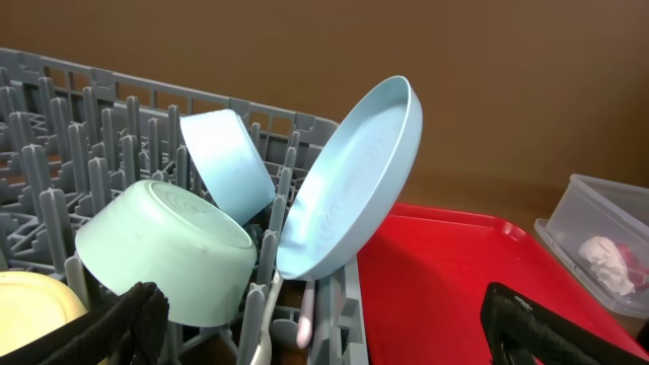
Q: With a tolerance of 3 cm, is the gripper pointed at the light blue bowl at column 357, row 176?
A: No.
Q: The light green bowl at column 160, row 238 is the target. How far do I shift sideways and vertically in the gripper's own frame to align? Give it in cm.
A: Left 9 cm, down 4 cm.
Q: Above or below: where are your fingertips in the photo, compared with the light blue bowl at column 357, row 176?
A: Below.
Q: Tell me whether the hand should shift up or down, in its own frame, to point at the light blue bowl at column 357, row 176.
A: Down.
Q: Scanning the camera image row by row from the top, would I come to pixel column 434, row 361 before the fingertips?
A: No.
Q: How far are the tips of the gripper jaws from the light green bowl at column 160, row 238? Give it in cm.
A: 13 cm.
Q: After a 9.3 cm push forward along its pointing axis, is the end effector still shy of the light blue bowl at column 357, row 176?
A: Yes.
